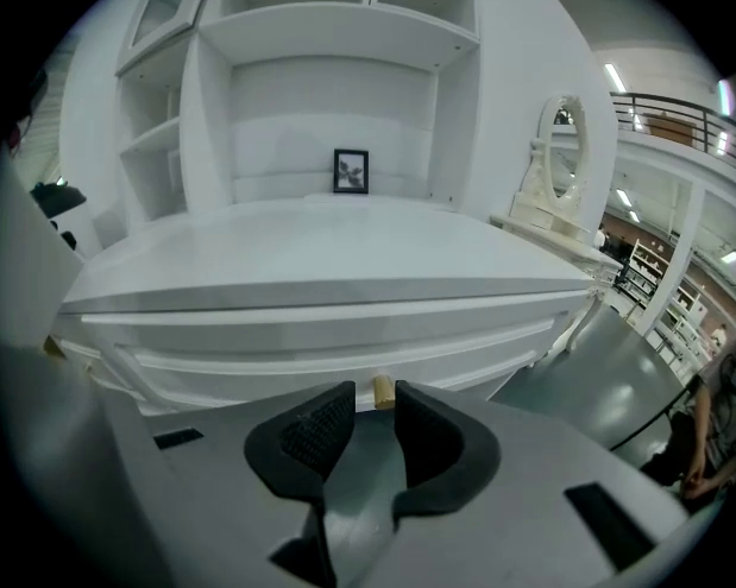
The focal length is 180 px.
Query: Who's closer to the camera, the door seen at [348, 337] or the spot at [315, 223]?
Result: The door seen at [348, 337], I think.
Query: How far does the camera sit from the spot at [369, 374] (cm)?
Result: It's about 12cm away.
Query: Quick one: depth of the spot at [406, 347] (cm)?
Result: I'd estimate 12cm.
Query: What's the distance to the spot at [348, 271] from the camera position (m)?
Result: Around 0.10m.
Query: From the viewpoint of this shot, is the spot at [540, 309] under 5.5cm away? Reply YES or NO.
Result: NO
